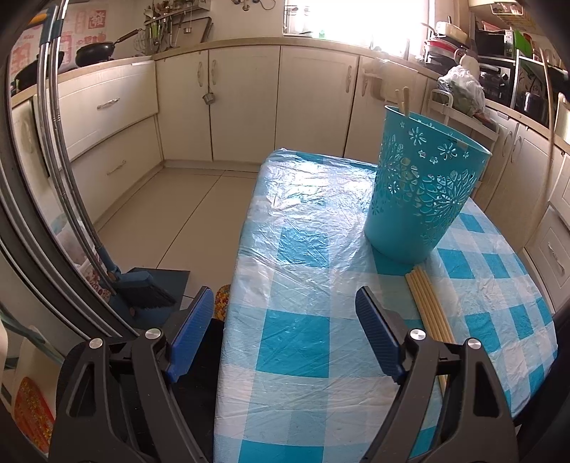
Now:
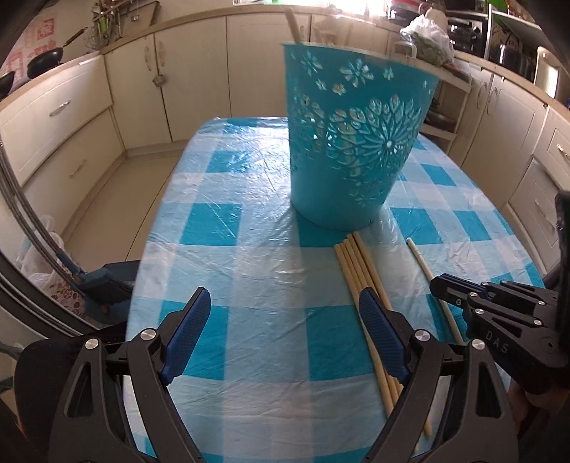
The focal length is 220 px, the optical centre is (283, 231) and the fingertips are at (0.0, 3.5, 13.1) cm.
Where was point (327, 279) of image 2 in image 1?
[400, 300]
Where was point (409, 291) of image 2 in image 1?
[453, 312]
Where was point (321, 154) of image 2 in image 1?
[409, 203]
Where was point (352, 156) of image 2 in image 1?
[430, 208]
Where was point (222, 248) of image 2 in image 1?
[317, 269]
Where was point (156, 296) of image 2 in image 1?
[259, 305]
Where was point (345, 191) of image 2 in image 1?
[418, 233]
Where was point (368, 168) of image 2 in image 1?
[438, 217]
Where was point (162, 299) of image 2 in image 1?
[266, 308]
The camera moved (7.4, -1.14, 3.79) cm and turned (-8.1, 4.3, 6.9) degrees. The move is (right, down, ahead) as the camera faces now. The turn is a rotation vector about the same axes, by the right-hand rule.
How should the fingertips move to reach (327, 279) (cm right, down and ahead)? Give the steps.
Match in image 1: (400, 300)
Lens distortion: too large to triangulate
Estimated depth ~ 17.2 cm
Right of the camera ~ 3.6 cm
Down from the camera ~ 3.9 cm
From the fingertips = (right, down, depth) - fingertips = (3.6, 3.9, 17.2) - (0.0, 3.5, 13.1) = (3.6, 0.4, 4.1) cm
Between the fingers? no
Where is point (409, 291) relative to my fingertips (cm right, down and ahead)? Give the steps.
Match in image 1: (453, 312)
Lens distortion: too large to triangulate
Estimated depth ~ 16.3 cm
Right of the camera ~ 11.0 cm
Down from the camera ~ 5.3 cm
From the fingertips = (right, down, depth) - fingertips = (11.0, 5.3, 16.3) - (0.0, 3.5, 13.1) = (11.0, 1.8, 3.2) cm
Between the fingers? no
